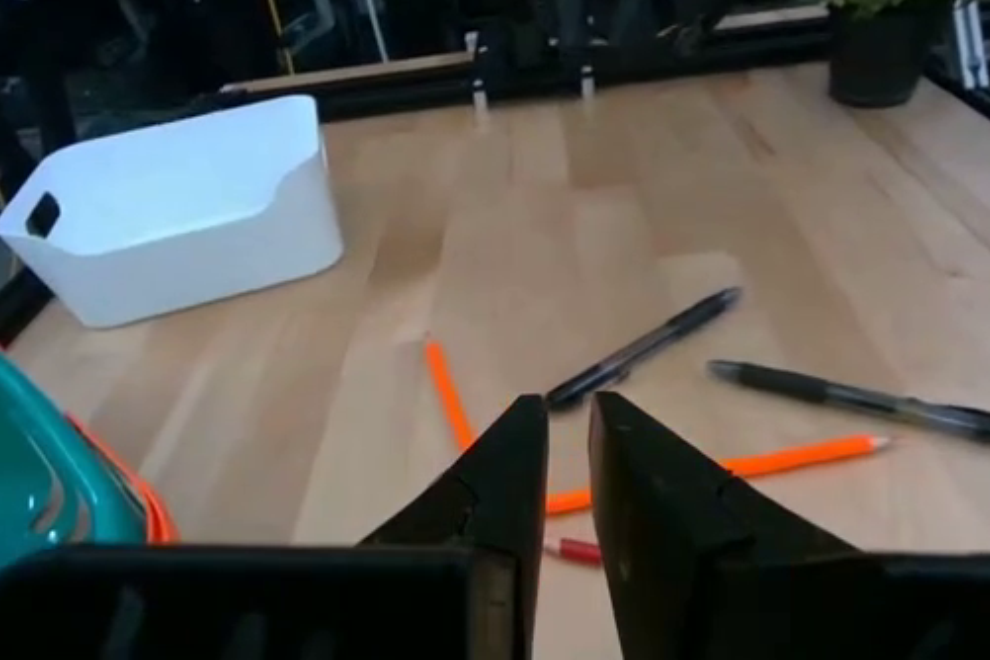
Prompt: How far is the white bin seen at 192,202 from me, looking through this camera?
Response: About 19.8 inches.

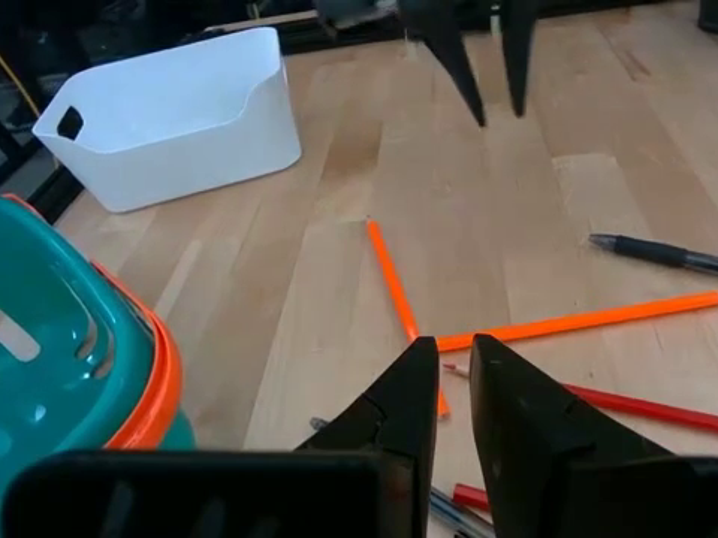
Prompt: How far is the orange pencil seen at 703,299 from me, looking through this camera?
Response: About 10.2 inches.

